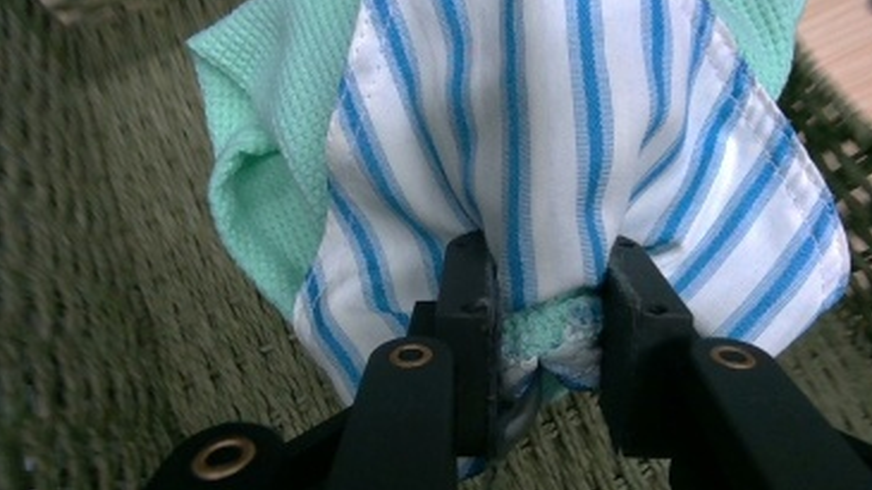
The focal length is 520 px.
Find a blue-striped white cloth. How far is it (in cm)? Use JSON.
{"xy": [560, 120], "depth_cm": 8.1}
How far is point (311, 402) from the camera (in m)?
0.197
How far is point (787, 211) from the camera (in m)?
0.098
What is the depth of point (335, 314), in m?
0.099
